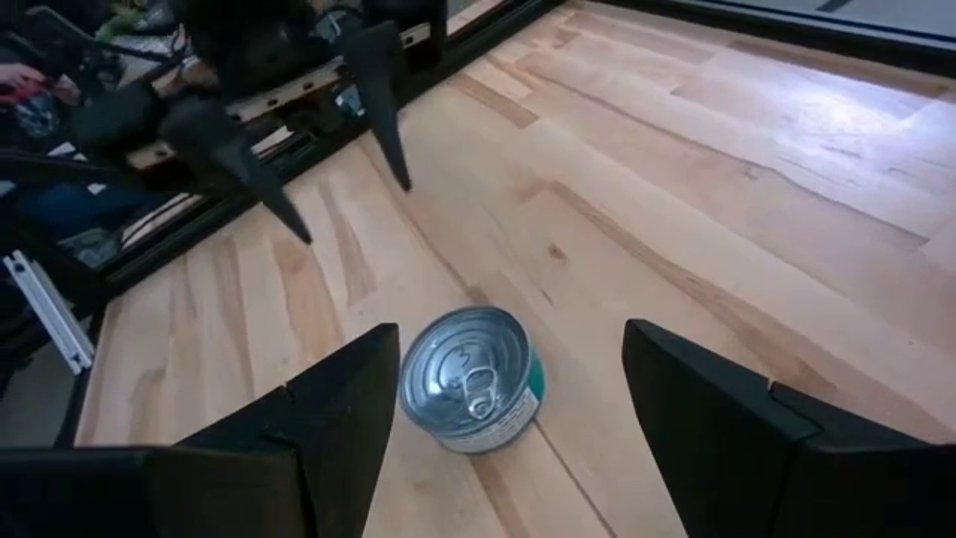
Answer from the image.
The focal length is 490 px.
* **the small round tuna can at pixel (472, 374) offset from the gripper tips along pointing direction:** 15.3cm.
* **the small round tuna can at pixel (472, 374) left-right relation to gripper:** Left.
